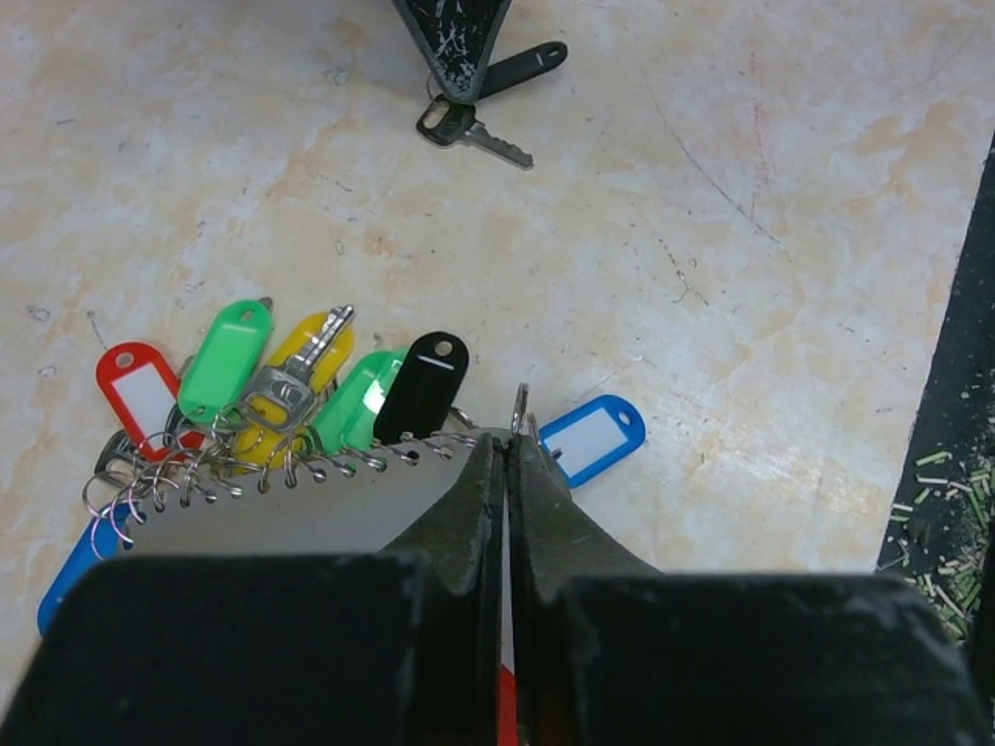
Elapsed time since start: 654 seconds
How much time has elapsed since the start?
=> 654 seconds have elapsed since the start.
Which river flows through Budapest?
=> The Danube flows through Budapest.
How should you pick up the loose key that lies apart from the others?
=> Pinch its head gently.
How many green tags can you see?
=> I can see two green tags.
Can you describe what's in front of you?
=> I see a pale, marbled surface with a grey panel whose edge is lined with small metal rings holding keys and colourful plastic tags. A separate key with a black tag lies near the top, beside the tip of a dark, scratched object. Dark gripper fingers reach in from the bottom, and there is a dark strip with small pale scraps along the right side.
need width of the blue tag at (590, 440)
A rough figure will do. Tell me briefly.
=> It measures about 2 cm.
